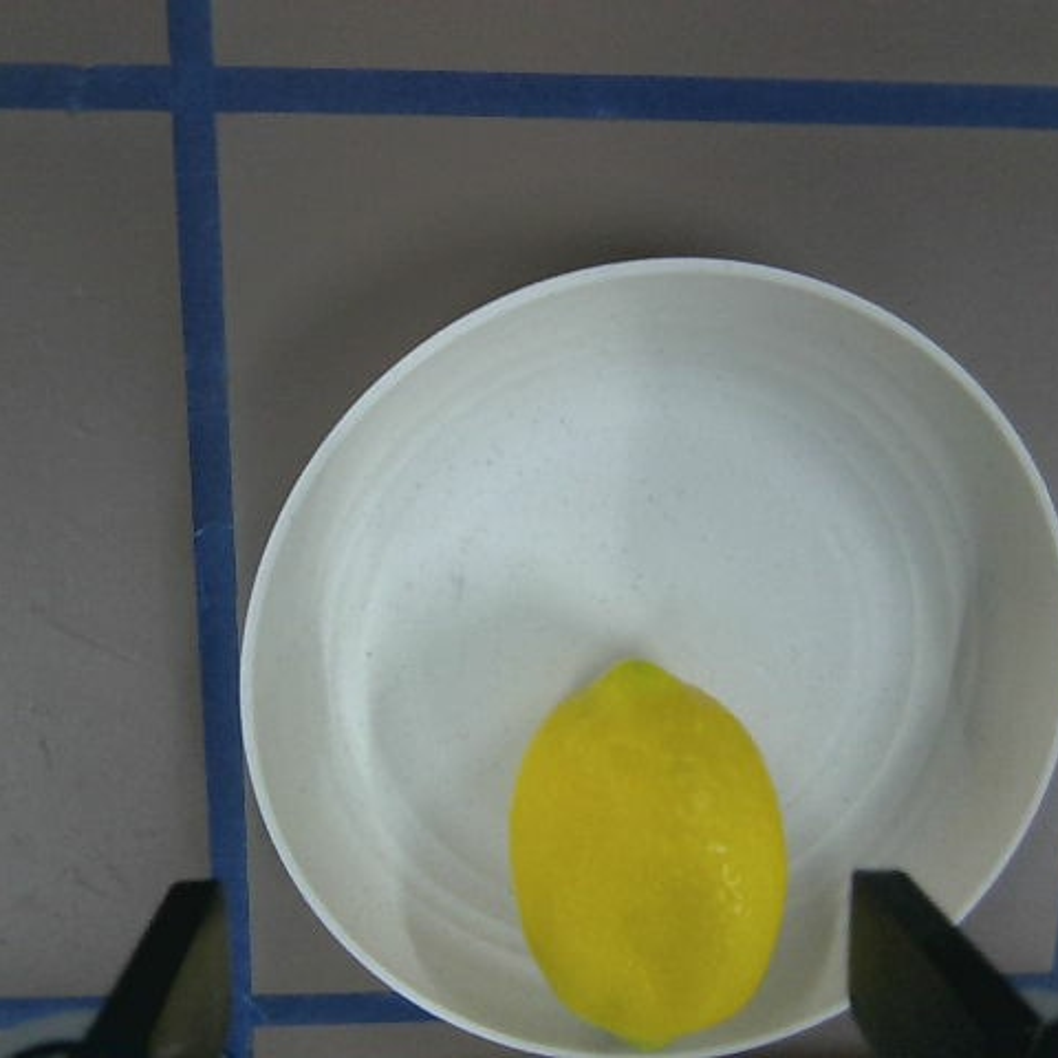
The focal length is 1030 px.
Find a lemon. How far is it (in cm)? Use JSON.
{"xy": [651, 854], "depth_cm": 21.3}
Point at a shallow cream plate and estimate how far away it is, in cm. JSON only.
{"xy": [408, 552], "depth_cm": 25.4}
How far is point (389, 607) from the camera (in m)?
0.26
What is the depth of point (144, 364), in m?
0.25
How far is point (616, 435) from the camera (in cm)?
25.1
